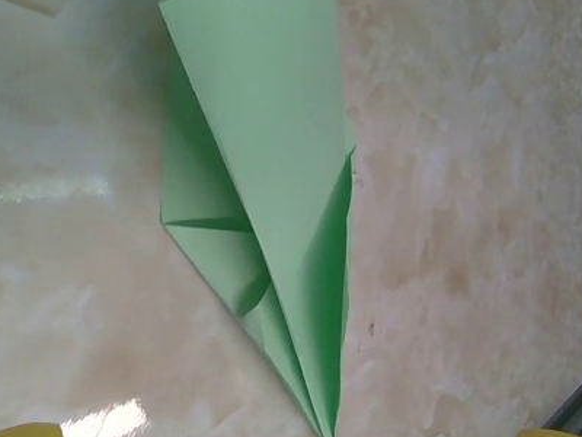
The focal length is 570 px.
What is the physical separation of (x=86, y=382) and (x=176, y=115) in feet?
0.275

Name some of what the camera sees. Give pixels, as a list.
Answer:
- plane [265, 168]

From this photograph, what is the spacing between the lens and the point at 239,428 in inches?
8.09

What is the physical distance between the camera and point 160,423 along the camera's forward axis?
0.179 meters

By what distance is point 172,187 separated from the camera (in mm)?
179

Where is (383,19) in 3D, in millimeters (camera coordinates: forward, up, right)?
(260, 88, 41)

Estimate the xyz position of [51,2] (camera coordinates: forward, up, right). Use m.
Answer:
(0.149, 0.056, -0.062)

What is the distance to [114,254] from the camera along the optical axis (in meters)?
0.165

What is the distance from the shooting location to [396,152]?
0.900ft

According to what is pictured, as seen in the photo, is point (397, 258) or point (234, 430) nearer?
point (234, 430)

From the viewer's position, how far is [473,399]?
356mm

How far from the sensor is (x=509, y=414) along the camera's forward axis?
1.331ft

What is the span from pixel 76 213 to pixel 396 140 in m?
0.164

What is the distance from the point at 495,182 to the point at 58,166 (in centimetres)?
28.4

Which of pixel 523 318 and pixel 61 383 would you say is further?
pixel 523 318

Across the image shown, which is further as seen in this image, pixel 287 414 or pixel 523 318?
pixel 523 318

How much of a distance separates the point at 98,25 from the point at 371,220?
147 mm

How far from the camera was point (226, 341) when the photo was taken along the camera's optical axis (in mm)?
199
